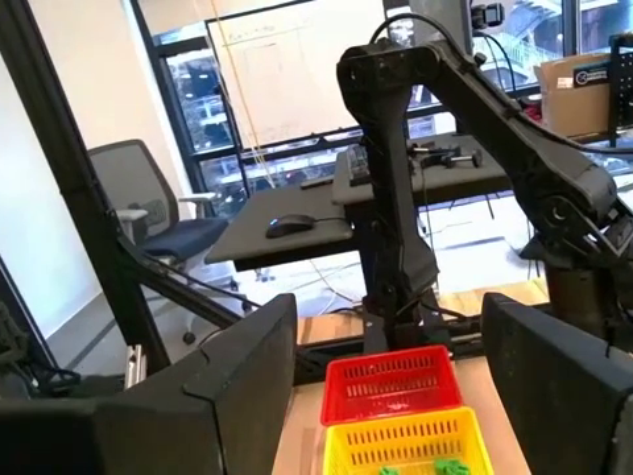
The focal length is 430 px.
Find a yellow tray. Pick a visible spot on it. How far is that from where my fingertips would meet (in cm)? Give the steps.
Where the fingertips would meet: at (396, 309), depth ≈ 10.9 cm
Yellow tray: at (397, 442), depth ≈ 44.7 cm
Ahead = object depth − fingertip depth = 44.7 − 10.9 = 33.8 cm
Right of the fingertips ≈ 3.4 cm
Down from the fingertips ≈ 19.8 cm
Distance = √(ahead² + right² + down²) = √(33.8² + 3.4² + 19.8²) = 39.3 cm
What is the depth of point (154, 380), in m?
0.064
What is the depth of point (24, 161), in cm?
264.3
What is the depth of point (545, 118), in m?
2.188
